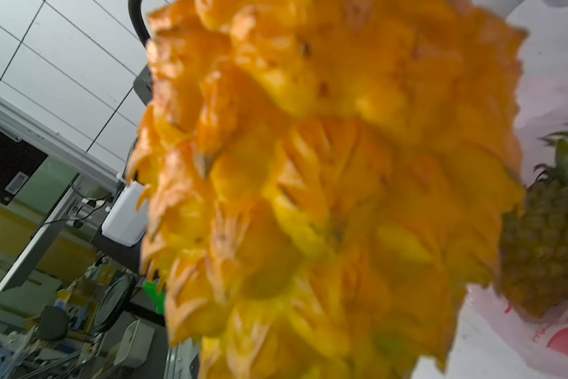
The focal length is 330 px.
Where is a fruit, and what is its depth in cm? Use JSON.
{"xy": [328, 185], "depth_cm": 5.8}
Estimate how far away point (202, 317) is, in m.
0.07
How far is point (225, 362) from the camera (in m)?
0.07
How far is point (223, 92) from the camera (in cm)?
6.1
